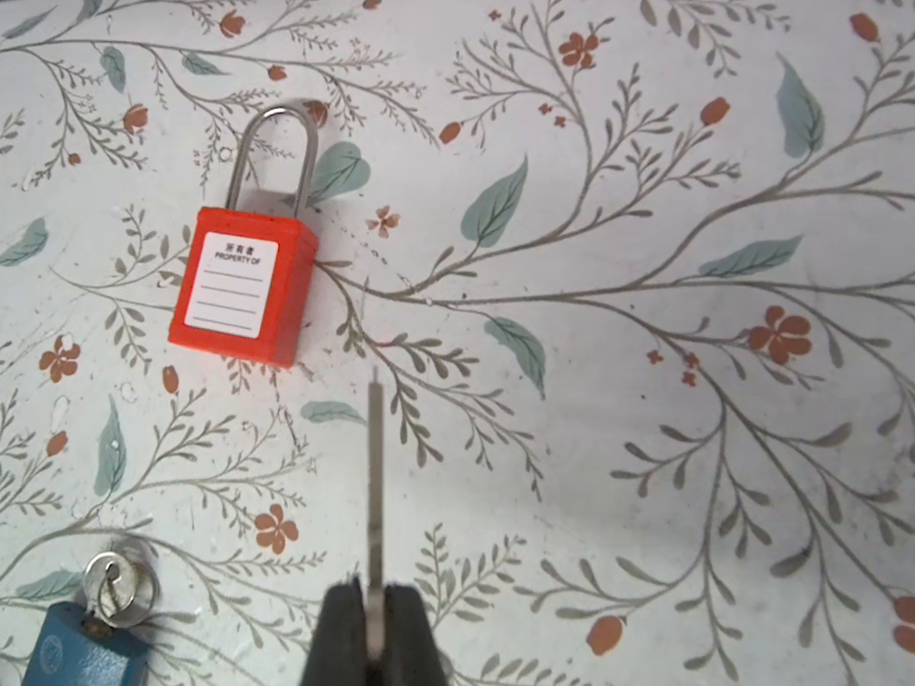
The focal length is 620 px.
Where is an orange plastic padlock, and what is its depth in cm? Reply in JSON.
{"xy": [251, 260], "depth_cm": 20.1}
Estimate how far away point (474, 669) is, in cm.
17.7
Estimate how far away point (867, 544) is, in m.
0.16
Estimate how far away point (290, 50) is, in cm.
24.1
